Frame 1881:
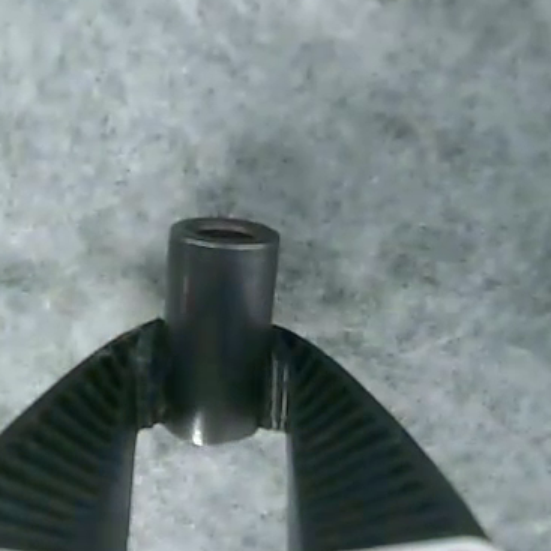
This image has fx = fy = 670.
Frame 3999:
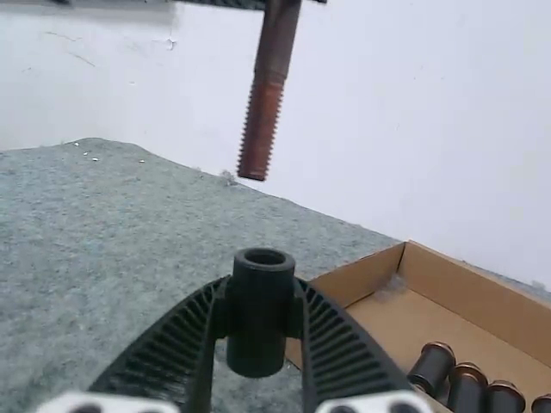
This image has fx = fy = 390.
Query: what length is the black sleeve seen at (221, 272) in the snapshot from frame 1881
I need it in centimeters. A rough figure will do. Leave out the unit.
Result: 4
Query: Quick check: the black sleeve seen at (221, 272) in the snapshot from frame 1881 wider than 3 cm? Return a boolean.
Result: False
